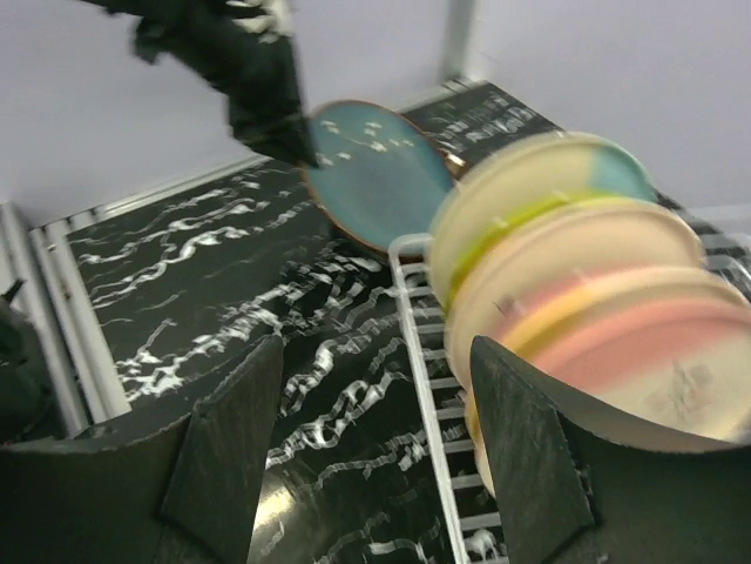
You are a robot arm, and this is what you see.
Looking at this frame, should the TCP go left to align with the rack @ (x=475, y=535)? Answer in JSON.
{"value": false}

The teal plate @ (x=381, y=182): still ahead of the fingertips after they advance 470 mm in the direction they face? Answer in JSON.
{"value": false}

